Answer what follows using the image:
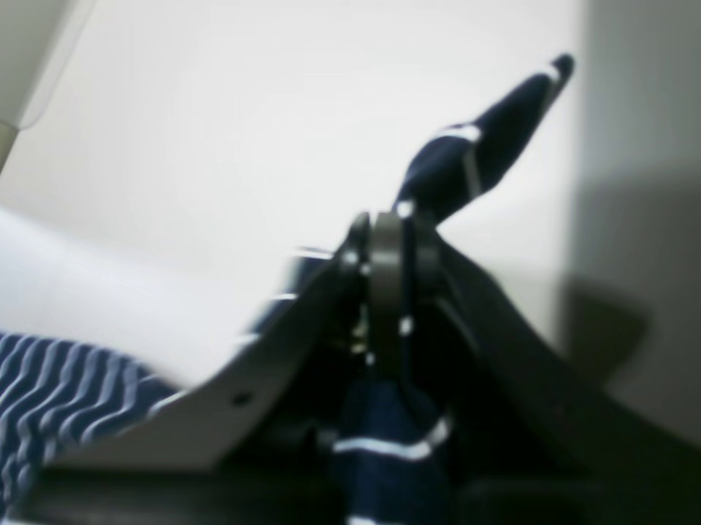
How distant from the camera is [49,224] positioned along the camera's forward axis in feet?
1.363

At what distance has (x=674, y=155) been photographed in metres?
0.140

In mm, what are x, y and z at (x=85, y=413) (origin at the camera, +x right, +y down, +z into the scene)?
(-174, 100, 288)

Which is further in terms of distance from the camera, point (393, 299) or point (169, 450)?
point (393, 299)

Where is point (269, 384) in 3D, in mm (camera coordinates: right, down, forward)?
(-12, 19, 63)

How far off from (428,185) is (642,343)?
0.103m

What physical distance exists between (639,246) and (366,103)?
16.1 centimetres

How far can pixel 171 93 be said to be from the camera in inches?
14.01

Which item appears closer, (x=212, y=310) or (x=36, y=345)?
(x=212, y=310)

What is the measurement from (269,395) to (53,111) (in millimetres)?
567

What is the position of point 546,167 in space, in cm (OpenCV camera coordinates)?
(8.6, -4.2, 16.7)

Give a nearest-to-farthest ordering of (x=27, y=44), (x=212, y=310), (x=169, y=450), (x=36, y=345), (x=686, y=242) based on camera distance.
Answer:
1. (x=169, y=450)
2. (x=686, y=242)
3. (x=212, y=310)
4. (x=36, y=345)
5. (x=27, y=44)

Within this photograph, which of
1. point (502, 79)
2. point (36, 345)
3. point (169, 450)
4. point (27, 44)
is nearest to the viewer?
point (169, 450)

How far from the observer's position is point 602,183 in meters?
0.153

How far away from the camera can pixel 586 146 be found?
0.159 m

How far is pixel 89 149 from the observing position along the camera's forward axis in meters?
0.413

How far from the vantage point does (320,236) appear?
22.8 cm

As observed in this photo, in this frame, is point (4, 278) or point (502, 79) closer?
point (502, 79)

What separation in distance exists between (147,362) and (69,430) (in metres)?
0.073

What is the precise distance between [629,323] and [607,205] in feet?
0.157

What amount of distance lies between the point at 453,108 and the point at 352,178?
6.6cm

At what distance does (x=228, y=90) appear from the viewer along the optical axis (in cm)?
31.1

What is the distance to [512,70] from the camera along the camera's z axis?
0.610 ft
